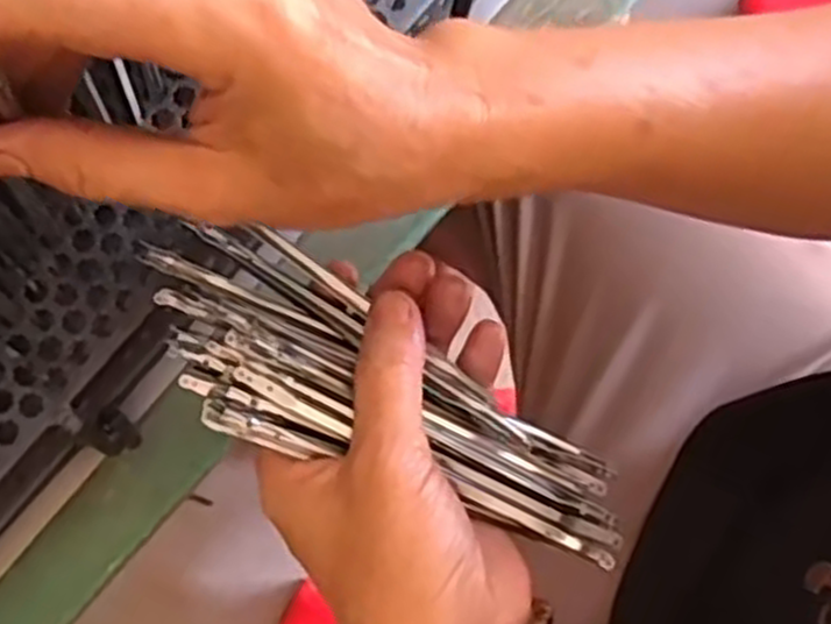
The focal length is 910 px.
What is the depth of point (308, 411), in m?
0.28
